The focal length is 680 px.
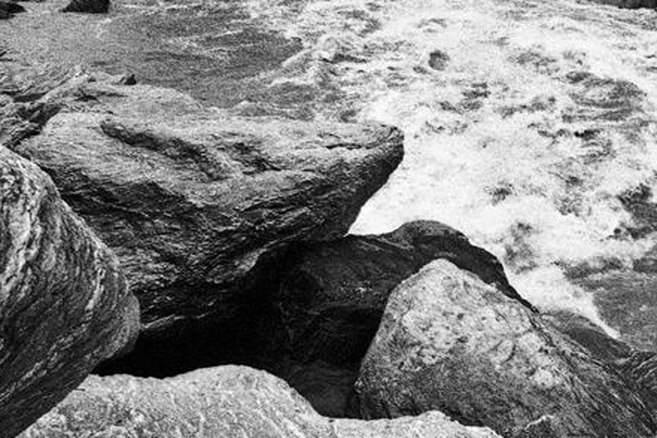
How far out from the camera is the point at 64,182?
785 centimetres

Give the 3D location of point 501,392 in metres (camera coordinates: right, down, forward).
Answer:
(1.56, 1.56, 5.92)

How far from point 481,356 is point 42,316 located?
13.2ft

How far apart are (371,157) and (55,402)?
5.50 m

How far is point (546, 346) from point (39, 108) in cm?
696

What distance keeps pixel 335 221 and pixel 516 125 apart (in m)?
7.37

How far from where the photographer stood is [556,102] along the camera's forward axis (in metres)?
15.4

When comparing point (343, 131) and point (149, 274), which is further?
point (343, 131)

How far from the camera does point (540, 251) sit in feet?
34.8

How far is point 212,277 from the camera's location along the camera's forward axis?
24.7 feet

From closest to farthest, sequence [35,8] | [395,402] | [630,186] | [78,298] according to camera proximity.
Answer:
1. [78,298]
2. [395,402]
3. [630,186]
4. [35,8]

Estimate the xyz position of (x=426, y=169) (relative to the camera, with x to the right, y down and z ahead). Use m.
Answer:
(1.92, -0.96, 12.86)

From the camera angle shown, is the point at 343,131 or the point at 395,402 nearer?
the point at 395,402

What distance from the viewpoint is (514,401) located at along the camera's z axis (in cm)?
585

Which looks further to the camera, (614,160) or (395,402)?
(614,160)

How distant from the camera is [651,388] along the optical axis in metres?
6.97

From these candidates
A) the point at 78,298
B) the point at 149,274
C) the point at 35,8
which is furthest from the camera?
the point at 35,8

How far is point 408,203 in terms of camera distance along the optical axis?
11.9 meters

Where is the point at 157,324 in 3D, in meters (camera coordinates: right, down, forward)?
(-1.67, 1.05, 7.18)

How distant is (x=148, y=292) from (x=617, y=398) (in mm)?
4755

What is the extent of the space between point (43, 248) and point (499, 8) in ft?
77.1

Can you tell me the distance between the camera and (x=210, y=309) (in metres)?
7.54

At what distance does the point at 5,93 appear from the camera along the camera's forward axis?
31.4 ft
